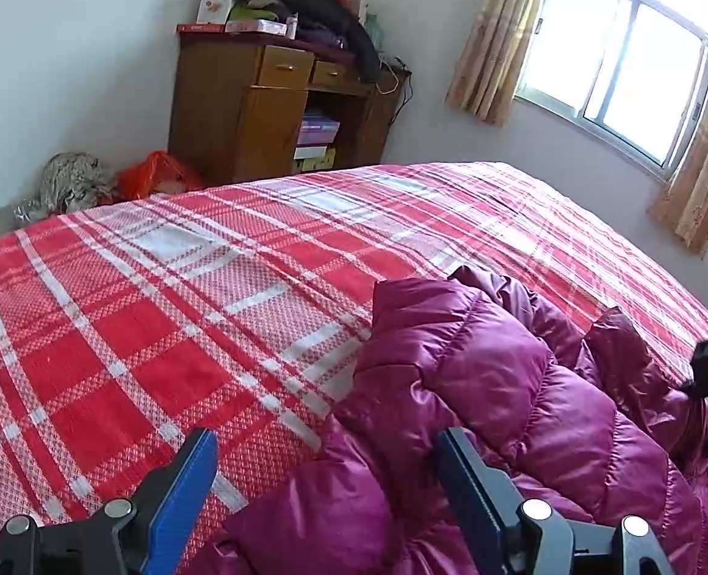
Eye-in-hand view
From where this photo was taken, how far away is the orange bag at (156, 176)?
about 4.2 feet
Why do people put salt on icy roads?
Salt helps melt the ice so the roads are less slippery.
So how far away from us is point (393, 226) in this picture?
about 1.1 feet
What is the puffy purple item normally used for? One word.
Warmth
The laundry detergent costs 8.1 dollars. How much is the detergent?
The detergent costs 8.1 dollars.
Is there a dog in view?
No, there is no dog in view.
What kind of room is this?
It looks like a bedroom.
